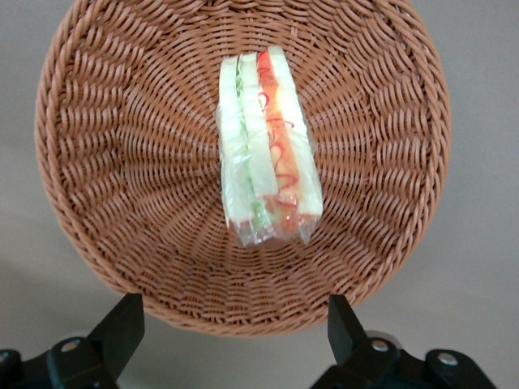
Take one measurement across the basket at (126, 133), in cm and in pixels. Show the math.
Real size: about 29.1 cm
Opposite edges: (40, 168), (445, 168)
Size in pixels = 445 - 40 = 405 px
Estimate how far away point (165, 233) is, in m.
0.28
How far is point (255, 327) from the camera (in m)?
0.26
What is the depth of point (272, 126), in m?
0.18
